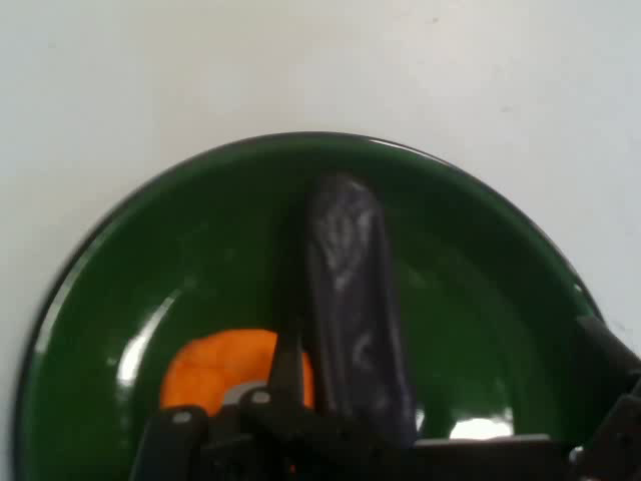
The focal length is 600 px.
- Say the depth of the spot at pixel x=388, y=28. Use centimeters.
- The z-distance from the camera to the spot at pixel x=388, y=28 is 29.8 cm.
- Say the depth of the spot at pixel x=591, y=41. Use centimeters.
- The z-distance from the camera to the spot at pixel x=591, y=41 is 31.2 cm.
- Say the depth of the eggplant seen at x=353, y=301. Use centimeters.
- The z-distance from the camera to the eggplant seen at x=353, y=301 is 21.3 cm.
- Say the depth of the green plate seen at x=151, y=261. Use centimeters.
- The z-distance from the camera to the green plate seen at x=151, y=261 is 22.8 cm.
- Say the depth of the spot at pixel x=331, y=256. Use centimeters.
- The z-distance from the camera to the spot at pixel x=331, y=256 is 21.7 cm.
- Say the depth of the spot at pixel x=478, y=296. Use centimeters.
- The z-distance from the camera to the spot at pixel x=478, y=296 is 25.1 cm.
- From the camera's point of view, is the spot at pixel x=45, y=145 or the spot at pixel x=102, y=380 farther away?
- Of the two, the spot at pixel x=102, y=380 and the spot at pixel x=45, y=145, the farther is the spot at pixel x=45, y=145.
